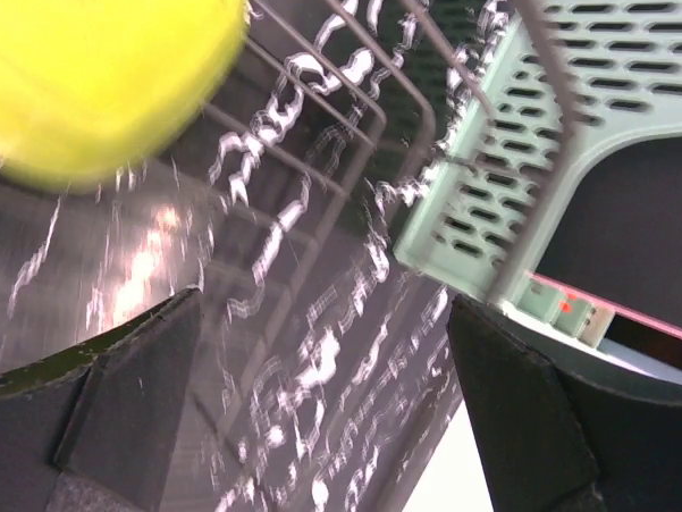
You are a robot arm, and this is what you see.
Check whether the yellow-green round plastic bowl seen at x=89, y=64 sits less than 170 mm away from the jaw tips. True or false? Answer: True.
